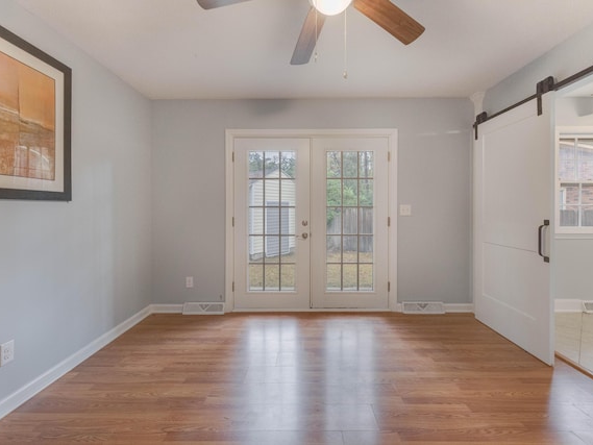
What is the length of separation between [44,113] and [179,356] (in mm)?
1985

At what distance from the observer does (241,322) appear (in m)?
3.36

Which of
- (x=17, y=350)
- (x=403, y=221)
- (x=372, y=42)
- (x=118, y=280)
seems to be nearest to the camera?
(x=17, y=350)

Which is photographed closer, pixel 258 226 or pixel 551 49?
pixel 551 49

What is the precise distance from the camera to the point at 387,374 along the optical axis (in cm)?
223

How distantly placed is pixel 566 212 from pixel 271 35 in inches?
151

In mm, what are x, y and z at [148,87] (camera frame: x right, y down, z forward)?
(-1513, -1389, 3306)

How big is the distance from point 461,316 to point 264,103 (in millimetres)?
3262

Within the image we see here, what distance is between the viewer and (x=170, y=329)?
3.19 meters

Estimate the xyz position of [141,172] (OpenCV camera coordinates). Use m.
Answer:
(-1.67, -0.54, 3.48)

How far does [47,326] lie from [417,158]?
366 centimetres

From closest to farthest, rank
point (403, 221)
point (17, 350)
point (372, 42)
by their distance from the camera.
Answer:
point (17, 350) < point (372, 42) < point (403, 221)

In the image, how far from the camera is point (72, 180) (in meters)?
2.45

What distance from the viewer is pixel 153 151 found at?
3.71 metres

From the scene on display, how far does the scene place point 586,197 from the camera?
363 centimetres

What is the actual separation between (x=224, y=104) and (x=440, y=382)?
341cm

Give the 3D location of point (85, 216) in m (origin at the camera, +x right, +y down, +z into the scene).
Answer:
(-1.68, -0.05, 2.60)

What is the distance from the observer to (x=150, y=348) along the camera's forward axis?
9.04 ft

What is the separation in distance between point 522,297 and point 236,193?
2.99m

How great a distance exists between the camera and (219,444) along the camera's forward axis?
160 cm

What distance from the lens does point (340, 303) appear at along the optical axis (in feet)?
12.0

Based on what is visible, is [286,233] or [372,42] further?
[286,233]

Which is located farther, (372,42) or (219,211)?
(219,211)
